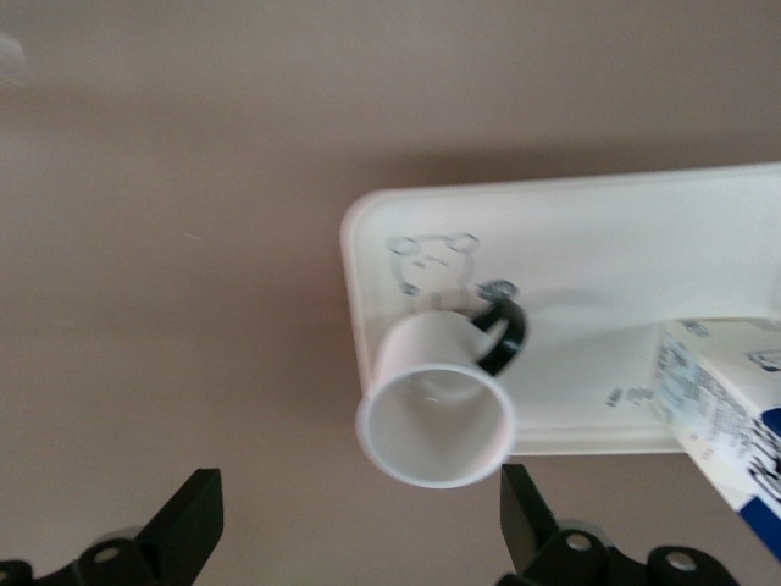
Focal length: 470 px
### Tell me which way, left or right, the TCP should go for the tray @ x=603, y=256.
Right, judging by the image.

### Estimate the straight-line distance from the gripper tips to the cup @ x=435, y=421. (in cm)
About 20.6 centimeters straight-line.

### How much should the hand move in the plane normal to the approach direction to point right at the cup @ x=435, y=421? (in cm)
The gripper should go 4.1 centimeters to the right and 5.0 centimeters down.

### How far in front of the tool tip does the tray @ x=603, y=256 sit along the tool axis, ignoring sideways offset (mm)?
That'd be 165 millimeters.

